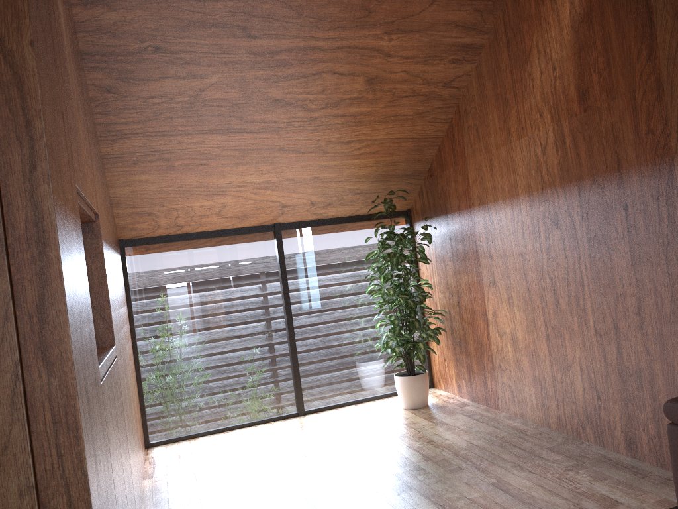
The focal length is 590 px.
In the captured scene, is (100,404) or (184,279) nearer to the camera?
(100,404)

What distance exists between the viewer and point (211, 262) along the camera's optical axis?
15.0 feet

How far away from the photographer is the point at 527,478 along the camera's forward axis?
2884 millimetres

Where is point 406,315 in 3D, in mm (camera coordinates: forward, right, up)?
(4492, 441, -443)

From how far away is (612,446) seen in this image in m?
3.09

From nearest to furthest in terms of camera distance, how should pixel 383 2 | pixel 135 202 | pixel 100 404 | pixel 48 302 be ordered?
pixel 48 302, pixel 100 404, pixel 383 2, pixel 135 202

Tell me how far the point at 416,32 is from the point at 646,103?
4.72ft

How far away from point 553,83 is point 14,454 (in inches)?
117

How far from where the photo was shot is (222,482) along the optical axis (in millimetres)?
3403

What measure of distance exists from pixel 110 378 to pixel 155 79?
68.0 inches

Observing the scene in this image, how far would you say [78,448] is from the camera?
149 cm

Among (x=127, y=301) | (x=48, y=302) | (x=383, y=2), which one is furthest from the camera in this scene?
(x=127, y=301)

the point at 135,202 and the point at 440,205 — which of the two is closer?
the point at 135,202

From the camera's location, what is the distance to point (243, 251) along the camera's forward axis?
15.3ft

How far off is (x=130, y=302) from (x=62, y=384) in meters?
3.00

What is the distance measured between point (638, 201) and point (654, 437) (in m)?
1.13

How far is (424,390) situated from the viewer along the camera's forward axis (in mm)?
4464

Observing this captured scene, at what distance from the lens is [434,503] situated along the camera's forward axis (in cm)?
274

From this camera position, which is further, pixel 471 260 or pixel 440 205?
pixel 440 205

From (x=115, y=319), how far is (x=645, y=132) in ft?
8.96

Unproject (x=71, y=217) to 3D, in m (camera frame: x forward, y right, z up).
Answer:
(1.82, -0.86, 0.13)

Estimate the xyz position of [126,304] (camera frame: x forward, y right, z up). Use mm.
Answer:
(4222, -1600, -335)

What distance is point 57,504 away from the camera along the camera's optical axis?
1.47 meters
